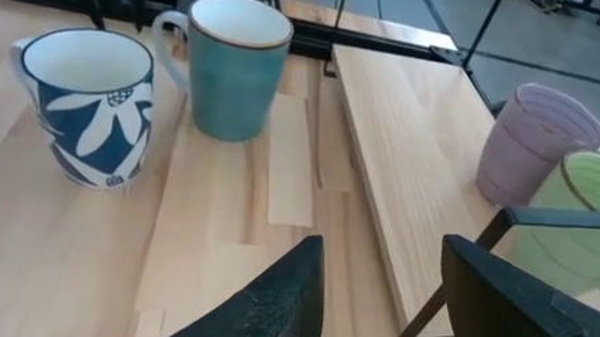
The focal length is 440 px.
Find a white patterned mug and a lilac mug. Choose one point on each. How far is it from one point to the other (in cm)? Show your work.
White patterned mug: at (84, 69), depth ≈ 34.7 cm
Lilac mug: at (546, 126), depth ≈ 36.3 cm
Offset across the image ≈ 37.9 cm
Depth offset = 36.3 - 34.7 = 1.6 cm
Total distance = √(offset across the image² + depth offset²) = √(37.9² + 1.6²) = 37.9 cm
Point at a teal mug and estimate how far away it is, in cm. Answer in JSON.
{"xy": [237, 30], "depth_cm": 40.0}
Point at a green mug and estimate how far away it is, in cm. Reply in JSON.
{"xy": [583, 260], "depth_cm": 30.7}
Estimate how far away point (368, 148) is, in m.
0.442
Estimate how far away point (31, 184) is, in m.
0.354
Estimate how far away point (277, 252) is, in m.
0.376
